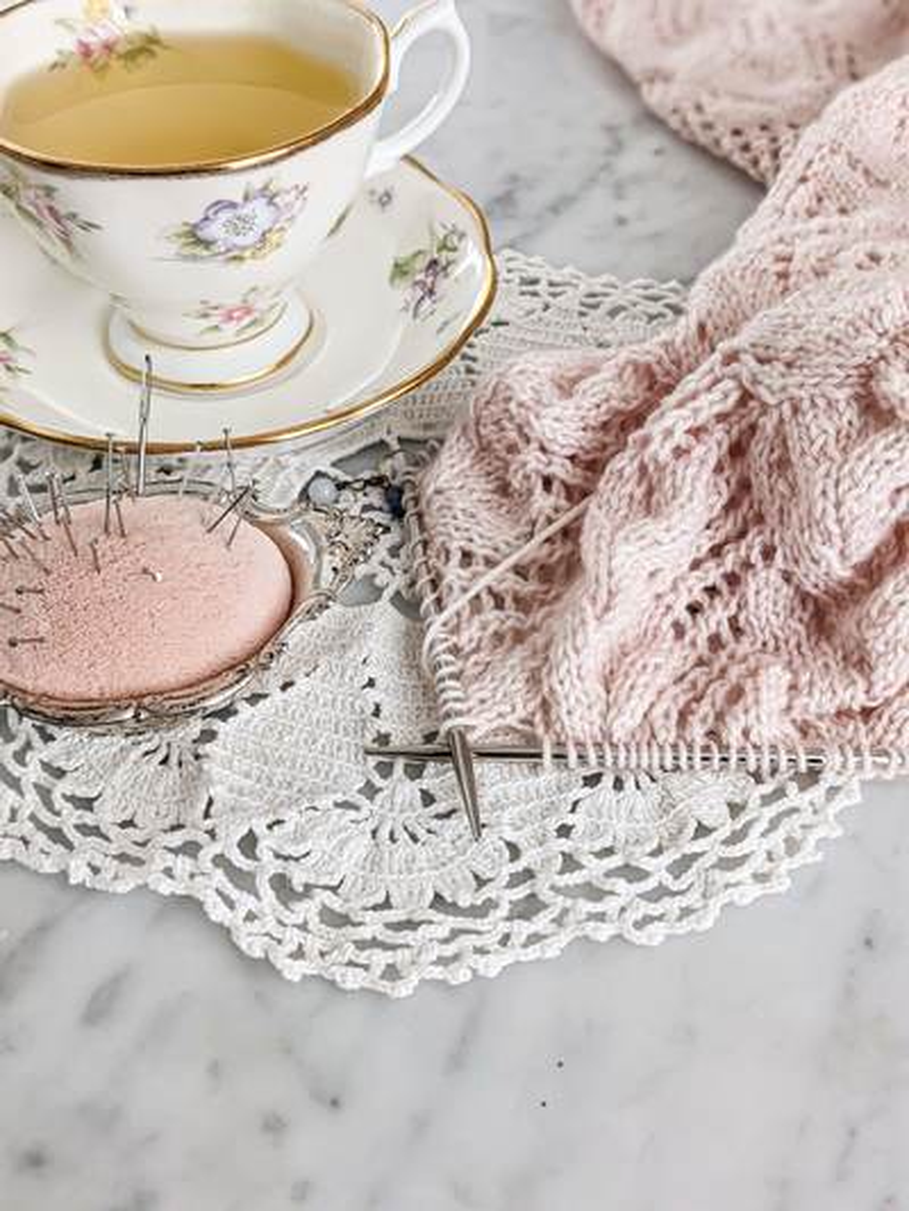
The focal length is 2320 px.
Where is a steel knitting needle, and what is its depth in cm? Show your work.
Position in the image: (630, 762)
Edges: (367, 753), (907, 757)
Size in the image = √((907 − 367)² + (757 − 753)²) = 540 px
Real size ≈ 11.3 cm
Depth = focal length × real size ÷ size in the image = 2320 × 11.3 ÷ 540 = 48.5 cm
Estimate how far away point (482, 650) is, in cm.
51.5
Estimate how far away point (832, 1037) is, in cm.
45.7
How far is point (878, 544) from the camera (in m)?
0.50
